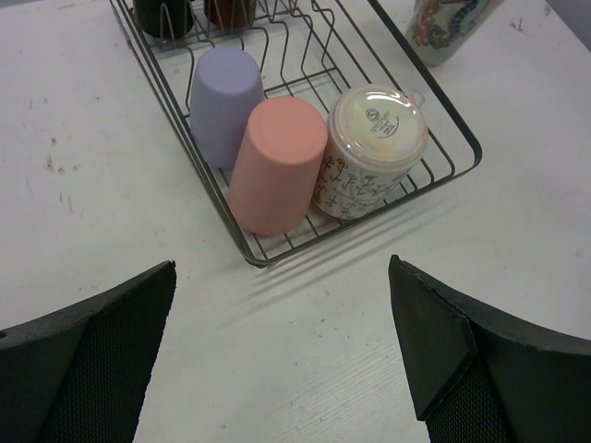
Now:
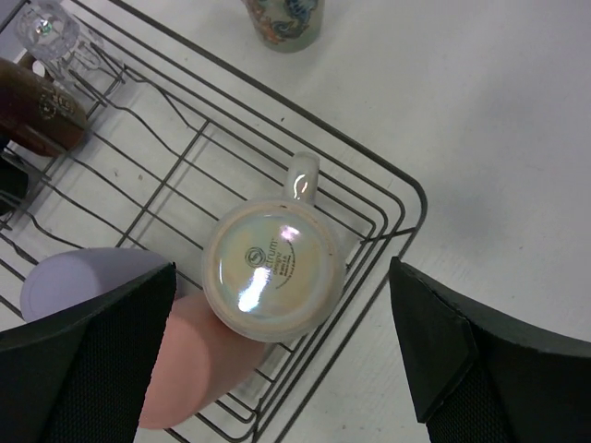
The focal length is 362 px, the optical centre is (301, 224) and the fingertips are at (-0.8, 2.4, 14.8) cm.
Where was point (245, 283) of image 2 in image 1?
[359, 124]
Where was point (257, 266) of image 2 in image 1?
[371, 120]
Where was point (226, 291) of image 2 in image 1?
[347, 120]
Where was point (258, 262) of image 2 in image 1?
[373, 118]
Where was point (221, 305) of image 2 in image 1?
[340, 125]
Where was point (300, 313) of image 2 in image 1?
[386, 156]
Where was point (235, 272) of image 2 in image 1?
[357, 115]
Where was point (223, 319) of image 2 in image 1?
[334, 133]
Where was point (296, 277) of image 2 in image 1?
[393, 138]
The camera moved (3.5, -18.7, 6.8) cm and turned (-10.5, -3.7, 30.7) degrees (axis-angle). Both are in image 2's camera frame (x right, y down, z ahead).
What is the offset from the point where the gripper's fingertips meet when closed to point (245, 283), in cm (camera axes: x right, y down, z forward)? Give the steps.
Match in image 1: (359, 124)
Lens distortion: small
With the camera's turn undone = (359, 124) rotated by (10.5, 3.7, -30.7) degrees = (305, 26)
Disparity in y = 26 - 283 = -257 px
Pixels from centre = 26 - 224 = -198 px
Depth = (focal length · move down - pixels from centre · move ahead) / disparity = (362 · (-18.7) - (-198) · 6.8) / (-257) = (-6769.4 - (-1346.4)) / (-257) = -5423 / (-257) = 21.1 cm
Right of the camera = (x - centre x) · depth / focal length = (245 - 301) · 21.1 / 362 = -3.3 cm
Down from the camera = (y - centre y) · depth / focal length = (283 - 224) · 21.1 / 362 = 3.4 cm
Offset = (right, down, depth) - fingertips = (-3.3, 3.4, 21.1) - (-0.8, 2.4, 14.8) = (-2.5, 1.0, 6.3) cm
If I closed now, would that point be between the fingertips? no
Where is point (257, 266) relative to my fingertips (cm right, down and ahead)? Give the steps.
Match in image 1: (371, 120)
Lens distortion: small
With the camera's turn undone = (371, 120) rotated by (10.5, 3.7, -30.7) degrees = (314, 15)
Disparity in y = 15 - 266 = -251 px
Pixels from centre = 15 - 224 = -209 px
Depth = (focal length · move down - pixels from centre · move ahead) / disparity = (362 · (-18.7) - (-209) · 6.8) / (-251) = (-6769.4 - (-1421.2)) / (-251) = -5348.2 / (-251) = 21.3 cm
Right of the camera = (x - centre x) · depth / focal length = (257 - 301) · 21.3 / 362 = -2.6 cm
Down from the camera = (y - centre y) · depth / focal length = (266 - 224) · 21.3 / 362 = 2.5 cm
Offset = (right, down, depth) - fingertips = (-2.6, 2.5, 21.3) - (-0.8, 2.4, 14.8) = (-1.8, 0.1, 6.5) cm
If I closed now, would that point be between the fingertips? no
